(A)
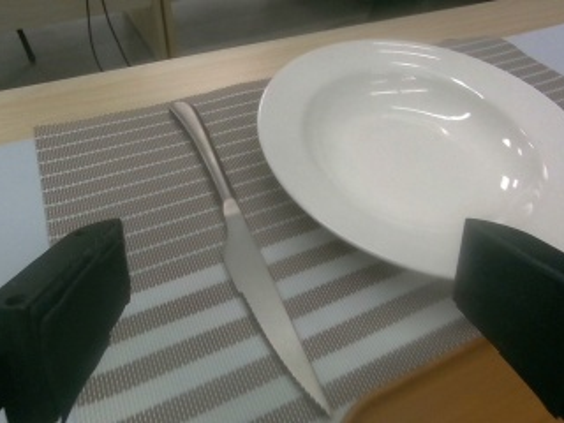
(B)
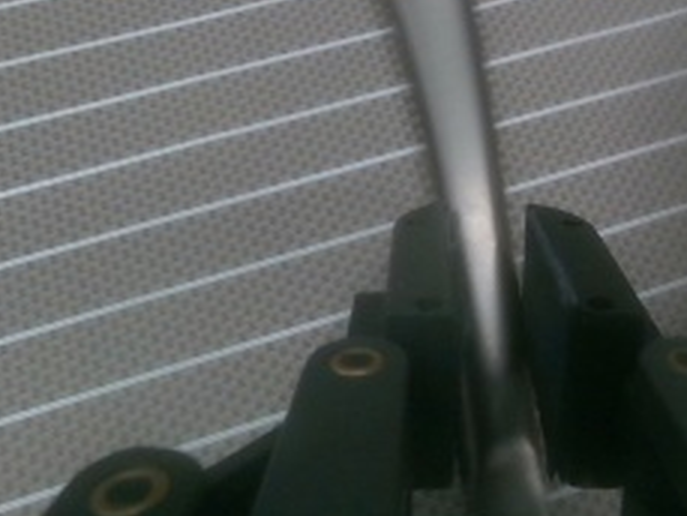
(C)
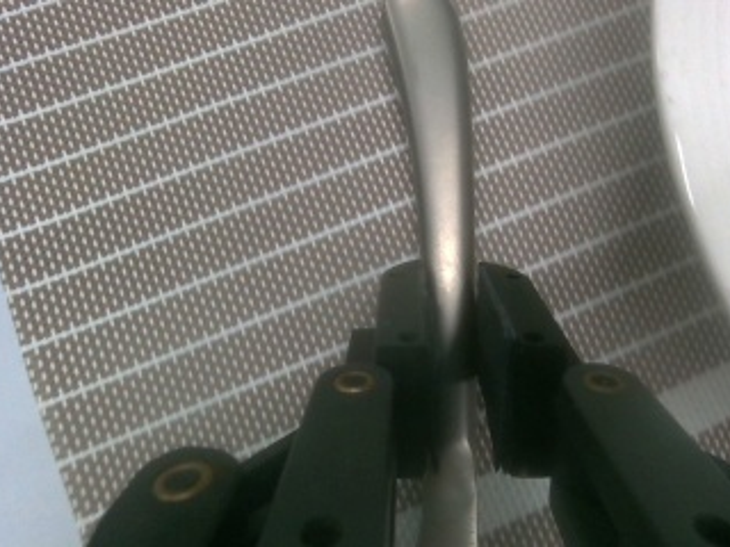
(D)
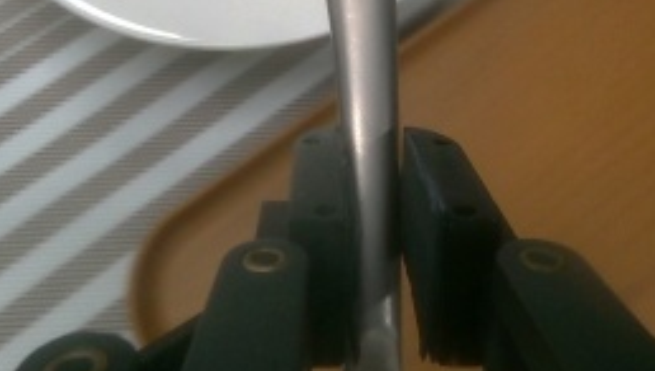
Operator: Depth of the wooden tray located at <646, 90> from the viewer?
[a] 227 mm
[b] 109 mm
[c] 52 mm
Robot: a
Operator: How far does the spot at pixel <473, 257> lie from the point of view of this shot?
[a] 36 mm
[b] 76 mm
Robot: b
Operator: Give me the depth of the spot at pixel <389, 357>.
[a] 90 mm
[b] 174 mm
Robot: a
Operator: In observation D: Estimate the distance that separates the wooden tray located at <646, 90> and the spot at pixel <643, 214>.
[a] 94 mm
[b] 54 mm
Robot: b
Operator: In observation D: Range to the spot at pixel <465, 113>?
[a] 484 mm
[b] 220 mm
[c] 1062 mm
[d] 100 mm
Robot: b
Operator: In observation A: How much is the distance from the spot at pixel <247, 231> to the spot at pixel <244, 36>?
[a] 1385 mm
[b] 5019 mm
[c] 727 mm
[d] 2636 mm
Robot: a
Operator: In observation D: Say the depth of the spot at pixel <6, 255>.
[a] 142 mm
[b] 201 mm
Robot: b
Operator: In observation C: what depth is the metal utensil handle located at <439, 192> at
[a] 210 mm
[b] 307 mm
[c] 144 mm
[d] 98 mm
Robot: d
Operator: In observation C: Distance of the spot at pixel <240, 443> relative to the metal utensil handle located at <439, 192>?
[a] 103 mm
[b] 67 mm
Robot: b
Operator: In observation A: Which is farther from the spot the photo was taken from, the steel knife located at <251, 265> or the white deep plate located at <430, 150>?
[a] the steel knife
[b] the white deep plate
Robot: b
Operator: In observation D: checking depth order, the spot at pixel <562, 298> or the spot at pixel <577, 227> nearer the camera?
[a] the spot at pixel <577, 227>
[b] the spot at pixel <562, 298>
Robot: b
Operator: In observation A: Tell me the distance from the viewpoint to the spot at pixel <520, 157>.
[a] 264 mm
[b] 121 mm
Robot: a
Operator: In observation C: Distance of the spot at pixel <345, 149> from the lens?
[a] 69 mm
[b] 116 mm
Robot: b
